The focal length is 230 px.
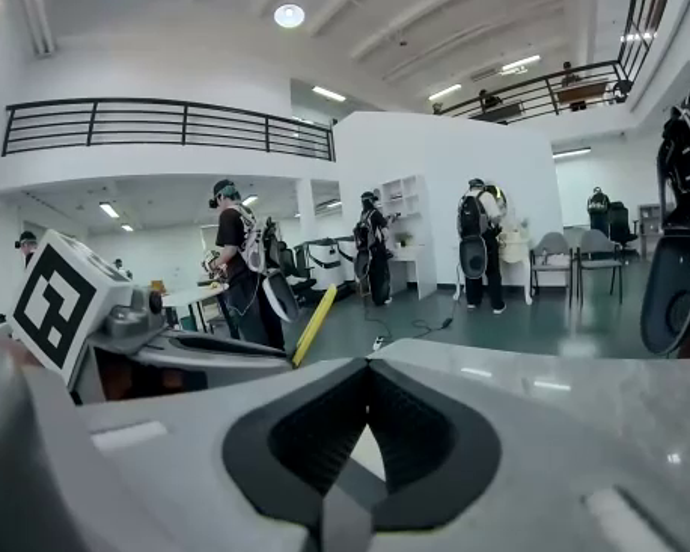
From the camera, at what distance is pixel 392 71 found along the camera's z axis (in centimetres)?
446.3

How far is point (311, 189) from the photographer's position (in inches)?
163.10

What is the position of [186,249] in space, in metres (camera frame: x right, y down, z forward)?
(-3.925, -0.555, 5.083)

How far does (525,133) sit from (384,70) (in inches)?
181.87

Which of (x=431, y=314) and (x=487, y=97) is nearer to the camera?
(x=431, y=314)

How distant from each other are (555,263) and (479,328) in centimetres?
125.6

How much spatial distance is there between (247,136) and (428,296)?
4074 mm

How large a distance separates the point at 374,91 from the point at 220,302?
600.3cm

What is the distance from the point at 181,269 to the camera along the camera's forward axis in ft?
16.641

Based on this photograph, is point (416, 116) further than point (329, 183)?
No

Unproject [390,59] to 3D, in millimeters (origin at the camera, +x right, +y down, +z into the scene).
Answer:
(1024, -5462, 4178)

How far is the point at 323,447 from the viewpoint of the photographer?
0.079 metres

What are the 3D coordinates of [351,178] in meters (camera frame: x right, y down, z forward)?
(0.103, -1.833, 4.046)

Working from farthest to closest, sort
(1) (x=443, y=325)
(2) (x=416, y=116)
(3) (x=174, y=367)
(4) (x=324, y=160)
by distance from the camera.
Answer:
(4) (x=324, y=160)
(2) (x=416, y=116)
(1) (x=443, y=325)
(3) (x=174, y=367)

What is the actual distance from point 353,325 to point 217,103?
4.257m

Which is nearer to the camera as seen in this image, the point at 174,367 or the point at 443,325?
the point at 174,367

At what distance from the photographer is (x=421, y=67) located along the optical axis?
4.181 m

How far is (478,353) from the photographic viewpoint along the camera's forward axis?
0.470 meters

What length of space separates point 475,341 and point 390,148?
318.0cm

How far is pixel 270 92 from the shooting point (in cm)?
359.1

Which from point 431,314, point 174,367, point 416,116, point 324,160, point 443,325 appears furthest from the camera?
point 324,160

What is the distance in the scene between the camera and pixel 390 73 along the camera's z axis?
4506 mm

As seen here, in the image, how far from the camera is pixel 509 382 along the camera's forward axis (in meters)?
0.350
